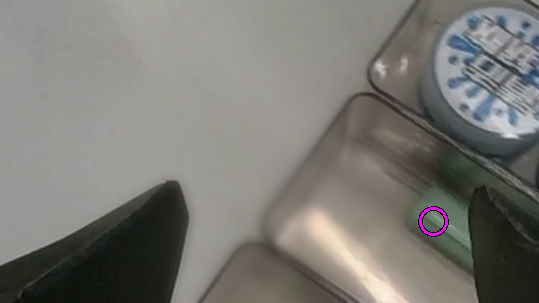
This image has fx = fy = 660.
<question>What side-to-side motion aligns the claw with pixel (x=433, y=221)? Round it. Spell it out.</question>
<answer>Four centimetres to the right</answer>
